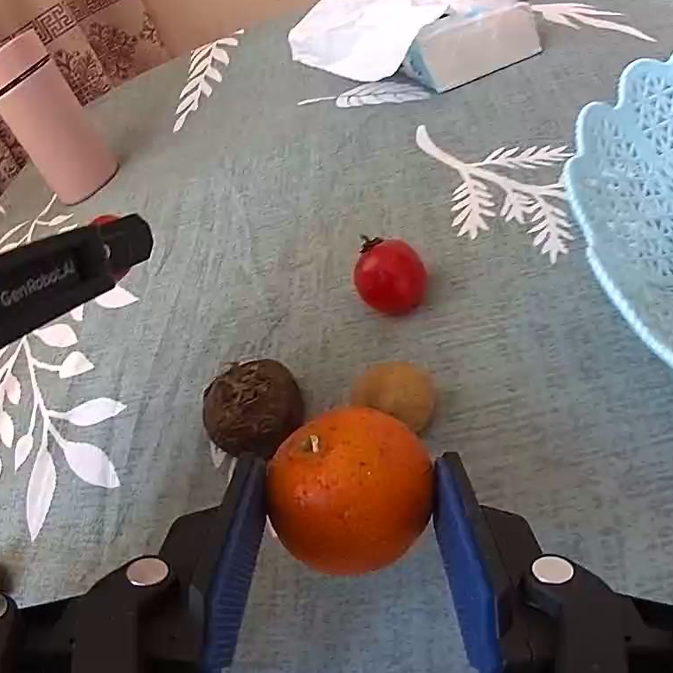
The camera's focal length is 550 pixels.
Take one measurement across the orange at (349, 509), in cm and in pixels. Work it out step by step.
Physical size ~ 3.6 cm
Endpoints: (349, 407), (349, 574)
Apparent size = 574 - 407 = 167 px
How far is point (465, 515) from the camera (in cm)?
9.3
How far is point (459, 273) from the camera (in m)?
0.226
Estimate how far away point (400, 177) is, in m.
0.285
